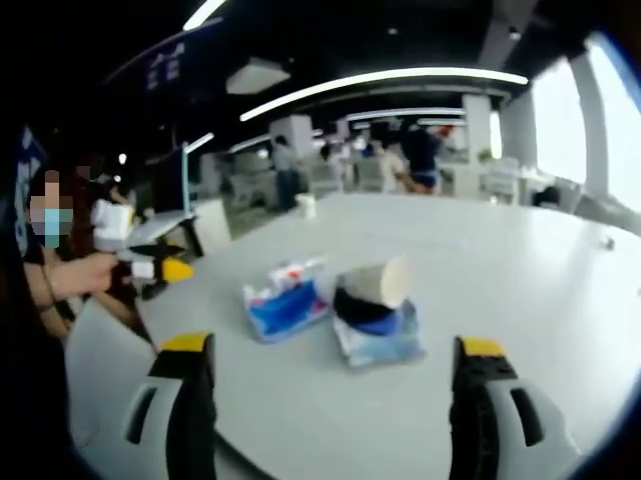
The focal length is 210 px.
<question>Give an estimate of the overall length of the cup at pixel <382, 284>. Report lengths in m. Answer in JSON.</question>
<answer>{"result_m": 0.09}</answer>
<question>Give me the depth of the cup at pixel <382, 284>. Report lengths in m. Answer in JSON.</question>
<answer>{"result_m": 0.27}</answer>
